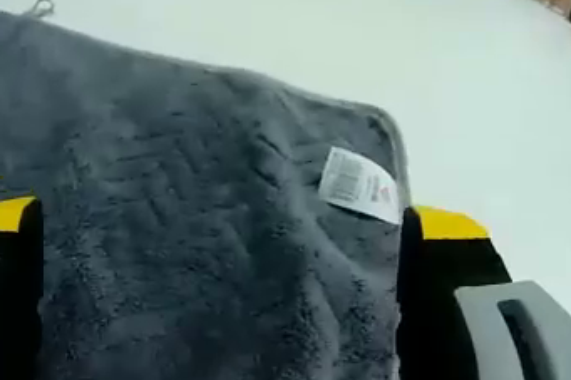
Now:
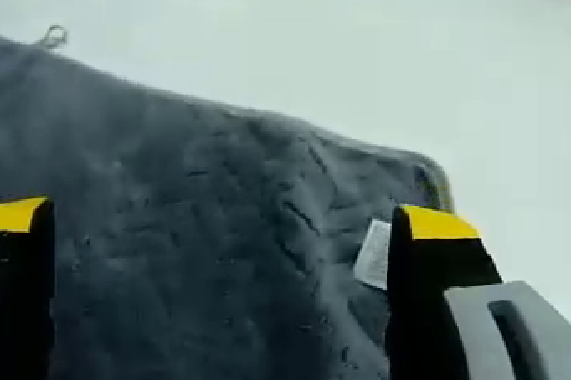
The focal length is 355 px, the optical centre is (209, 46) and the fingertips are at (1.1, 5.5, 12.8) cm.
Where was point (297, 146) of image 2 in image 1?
[266, 94]
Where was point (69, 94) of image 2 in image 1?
[59, 55]
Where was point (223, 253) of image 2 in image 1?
[205, 178]
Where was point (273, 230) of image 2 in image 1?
[248, 158]
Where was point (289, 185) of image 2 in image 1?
[260, 122]
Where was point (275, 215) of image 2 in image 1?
[248, 147]
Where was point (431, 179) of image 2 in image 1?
[383, 127]
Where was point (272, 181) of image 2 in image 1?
[244, 123]
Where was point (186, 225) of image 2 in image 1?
[171, 155]
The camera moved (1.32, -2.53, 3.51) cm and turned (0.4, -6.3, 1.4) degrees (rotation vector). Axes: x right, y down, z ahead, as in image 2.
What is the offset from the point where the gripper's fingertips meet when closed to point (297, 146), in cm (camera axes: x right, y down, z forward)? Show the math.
Same point in image 1: (266, 94)
Lens distortion: too large to triangulate
Estimated depth ~ 20.7 cm
Right of the camera ~ 5.4 cm
Down from the camera ~ 6.1 cm
Offset = (right, down, depth) - fingertips = (5.4, 6.1, 20.7) - (1.1, 5.5, 12.8) = (4.3, 0.6, 7.9) cm
Would the fingertips close on that exact spot? no
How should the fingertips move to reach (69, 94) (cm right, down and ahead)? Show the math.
Same point in image 1: (59, 55)
Lens distortion: small
Without the rotation = (59, 55) rotated by (-0.4, 6.3, -1.4) degrees = (103, 60)
Shift in x = 103 - 69 = 34 px
Pixels from centre = 103 - 209 = -106 px
Depth = (focal length * move right - pixels from centre * move ahead) / shift = (355 * 1.32 - (-106) * 3.51) / 34 = (468.6 - (-372.06)) / 34 = 840.66 / 34 = 24.7 cm
Right of the camera ~ -10.4 cm
Down from the camera ~ 3.6 cm
Offset = (right, down, depth) - fingertips = (-10.4, 3.6, 24.7) - (1.1, 5.5, 12.8) = (-11.5, -1.9, 11.9) cm
Would the fingertips close on that exact spot? no
